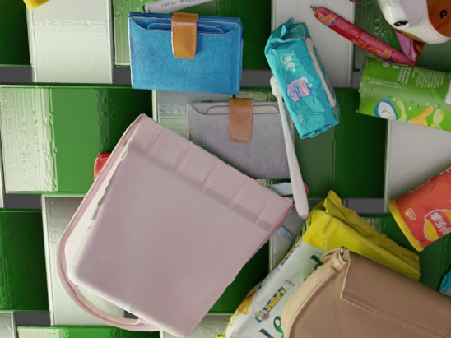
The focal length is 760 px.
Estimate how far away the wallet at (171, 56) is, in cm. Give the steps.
Endpoints: (130, 53), (242, 53)
Real size ~ 13.2 cm
Size in pixels = 242 - 130 = 112 px
Depth = focal length * real size / size in pixels = 760 * 13.2 / 112 = 89.6 cm
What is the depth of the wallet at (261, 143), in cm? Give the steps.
Endpoints: (188, 137), (283, 137)
Real size ~ 11.7 cm
Size in pixels = 283 - 188 = 95 px
Depth = focal length * real size / size in pixels = 760 * 11.7 / 95 = 93.6 cm
